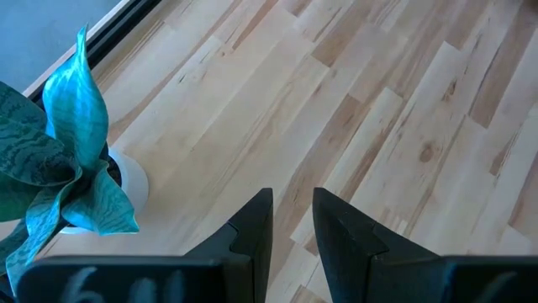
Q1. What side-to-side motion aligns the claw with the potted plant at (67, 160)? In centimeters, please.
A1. left by 17.1 cm

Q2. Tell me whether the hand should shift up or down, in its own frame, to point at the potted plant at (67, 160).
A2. down

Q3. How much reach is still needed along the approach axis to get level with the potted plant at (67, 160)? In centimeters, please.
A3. 10.1 cm

